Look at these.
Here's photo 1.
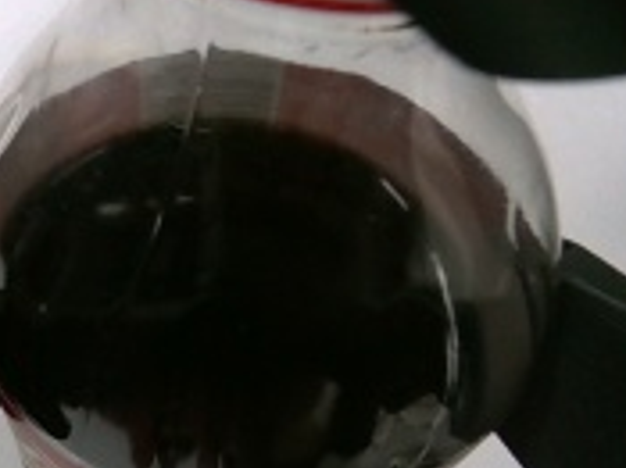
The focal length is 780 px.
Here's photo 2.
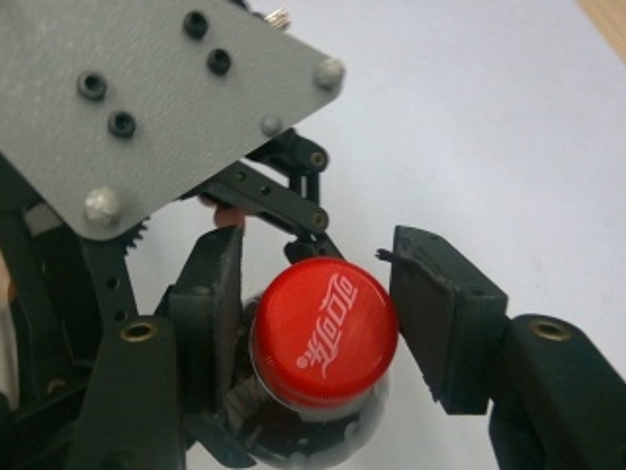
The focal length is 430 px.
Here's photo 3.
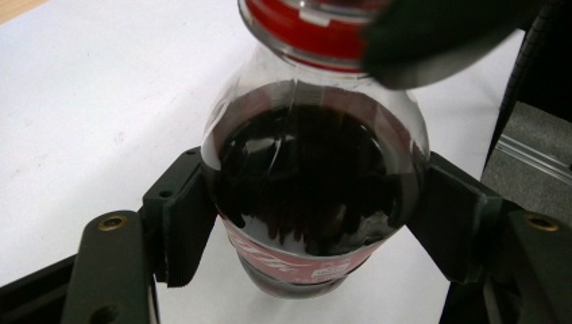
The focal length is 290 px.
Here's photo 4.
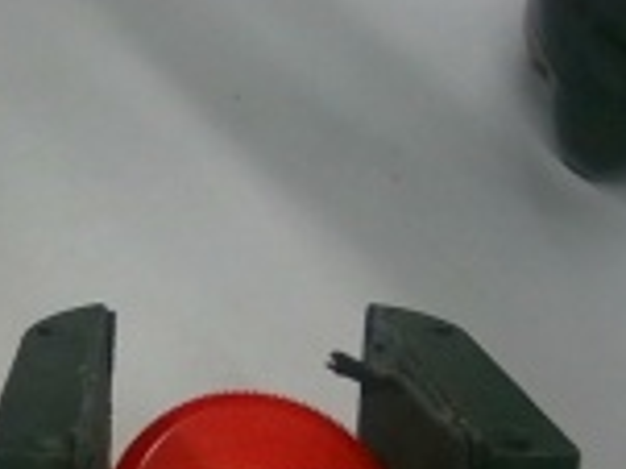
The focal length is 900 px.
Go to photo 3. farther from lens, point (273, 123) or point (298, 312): point (298, 312)
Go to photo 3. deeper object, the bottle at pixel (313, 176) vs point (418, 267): point (418, 267)
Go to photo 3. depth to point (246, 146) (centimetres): 7.4
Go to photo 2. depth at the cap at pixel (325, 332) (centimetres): 10.3
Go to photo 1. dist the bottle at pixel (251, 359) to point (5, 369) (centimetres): 2.8
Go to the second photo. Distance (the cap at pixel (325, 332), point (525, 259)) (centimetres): 27.6
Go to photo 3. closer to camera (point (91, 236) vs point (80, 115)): point (91, 236)
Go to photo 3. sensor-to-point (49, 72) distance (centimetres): 28.1
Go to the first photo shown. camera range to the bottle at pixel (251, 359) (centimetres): 7.1
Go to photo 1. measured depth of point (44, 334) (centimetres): 7.3
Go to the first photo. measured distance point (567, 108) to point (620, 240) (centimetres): 5.6
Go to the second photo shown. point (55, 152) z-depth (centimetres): 5.8
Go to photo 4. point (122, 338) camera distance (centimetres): 16.1
